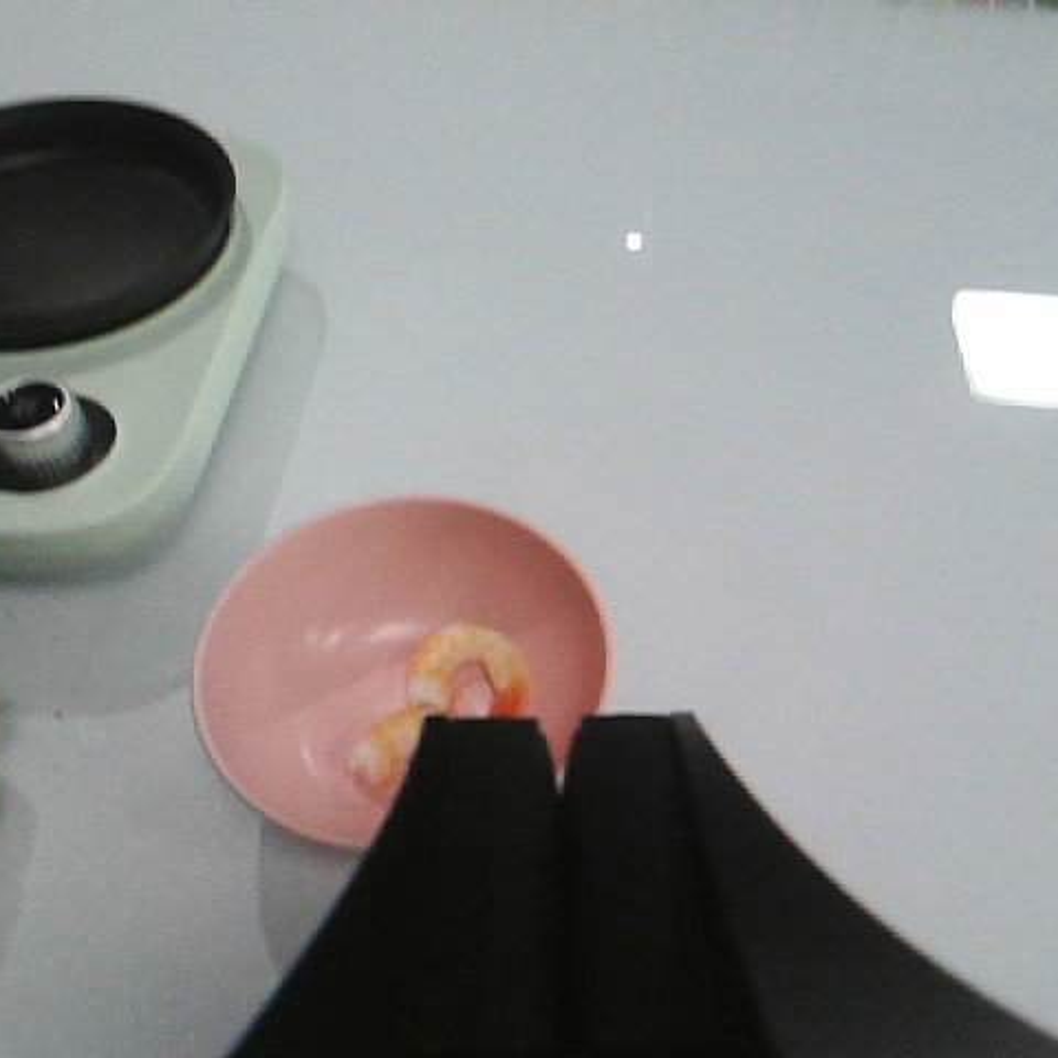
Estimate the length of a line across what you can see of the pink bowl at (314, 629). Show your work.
Real size ≈ 13.4 cm
Edges: (201, 737), (586, 584)
Size in pixels = sqrt((586 - 201)^2 + (737 - 584)^2) = 414 px
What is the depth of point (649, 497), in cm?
47.4
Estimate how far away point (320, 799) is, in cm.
36.6
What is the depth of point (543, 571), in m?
0.39
